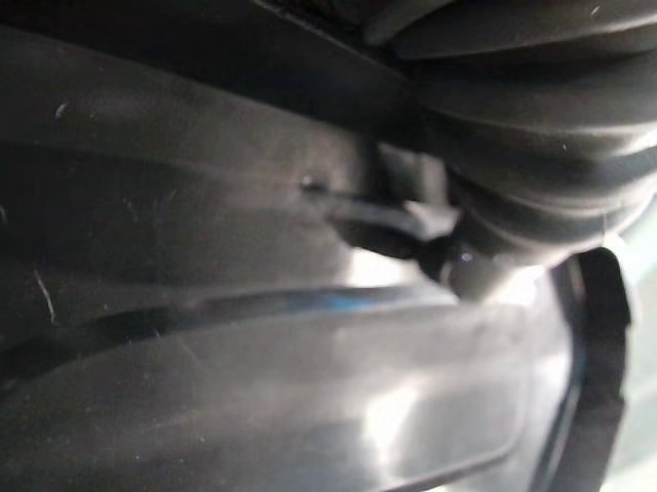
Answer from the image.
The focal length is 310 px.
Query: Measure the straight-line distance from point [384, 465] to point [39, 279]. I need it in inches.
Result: 4.3 in
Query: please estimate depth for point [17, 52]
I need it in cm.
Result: 6.1 cm
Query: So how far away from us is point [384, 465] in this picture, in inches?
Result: 4.1 in
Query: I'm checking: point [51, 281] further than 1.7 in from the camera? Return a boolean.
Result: true
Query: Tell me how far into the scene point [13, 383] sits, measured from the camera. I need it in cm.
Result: 6.4 cm
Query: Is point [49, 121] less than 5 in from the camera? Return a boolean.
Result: true
